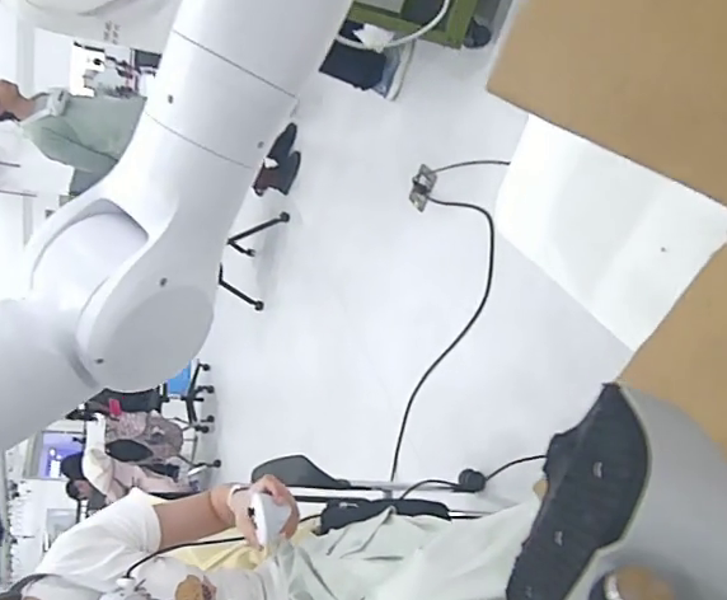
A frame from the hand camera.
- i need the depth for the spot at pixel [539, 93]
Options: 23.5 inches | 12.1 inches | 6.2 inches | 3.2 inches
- 12.1 inches
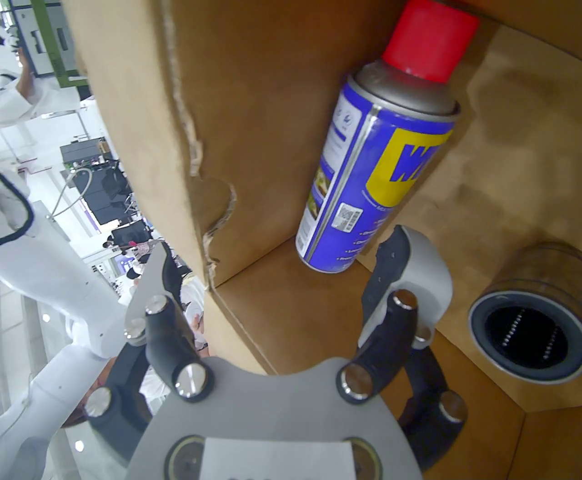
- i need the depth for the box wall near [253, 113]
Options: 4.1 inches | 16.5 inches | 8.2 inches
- 4.1 inches
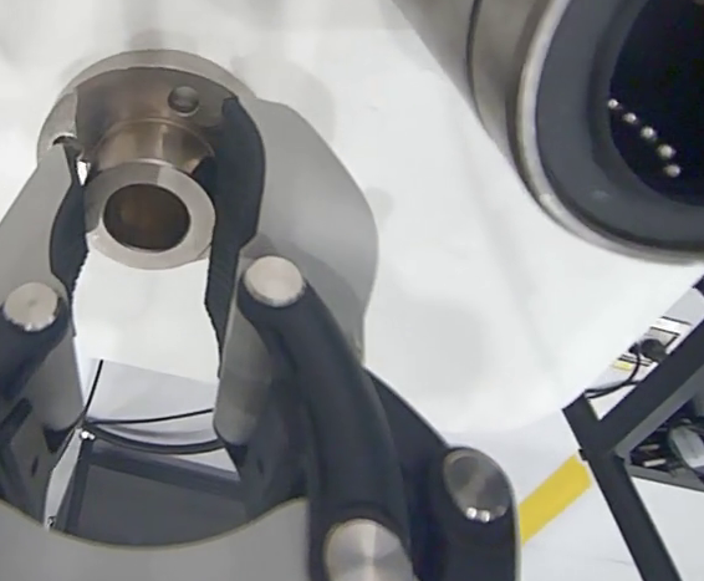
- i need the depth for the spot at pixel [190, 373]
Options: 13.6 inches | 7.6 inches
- 7.6 inches
